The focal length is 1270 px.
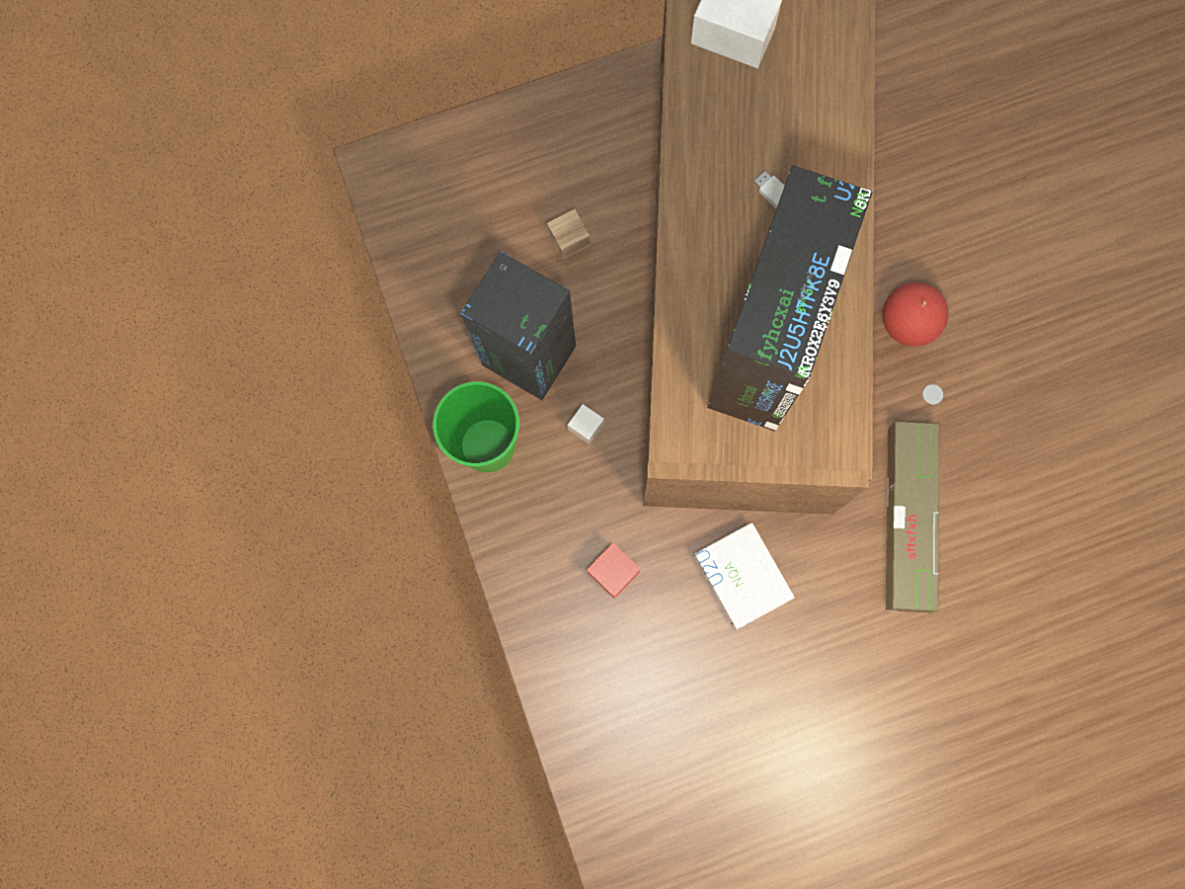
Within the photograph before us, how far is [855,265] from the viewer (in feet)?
3.82

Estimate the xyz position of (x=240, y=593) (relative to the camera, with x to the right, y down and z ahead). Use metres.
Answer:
(-0.600, 0.253, 2.162)

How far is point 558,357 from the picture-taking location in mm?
1282

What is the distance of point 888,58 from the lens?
1400mm

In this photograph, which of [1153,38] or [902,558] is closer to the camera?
[902,558]

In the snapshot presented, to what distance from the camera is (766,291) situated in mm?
948

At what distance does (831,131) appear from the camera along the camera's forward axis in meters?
1.19

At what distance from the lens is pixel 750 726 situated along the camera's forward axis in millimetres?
1271

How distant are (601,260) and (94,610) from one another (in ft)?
4.16

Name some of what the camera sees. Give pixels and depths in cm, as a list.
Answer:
- coin (932, 394): 132.8 cm

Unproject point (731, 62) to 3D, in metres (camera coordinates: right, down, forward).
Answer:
(0.132, -0.362, 1.203)

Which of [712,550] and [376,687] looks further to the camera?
[376,687]

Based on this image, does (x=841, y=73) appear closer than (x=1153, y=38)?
Yes

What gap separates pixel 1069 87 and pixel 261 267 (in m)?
1.42

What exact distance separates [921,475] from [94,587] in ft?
4.91

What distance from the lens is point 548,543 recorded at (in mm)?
1308

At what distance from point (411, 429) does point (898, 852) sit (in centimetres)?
122.0

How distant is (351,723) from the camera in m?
2.12
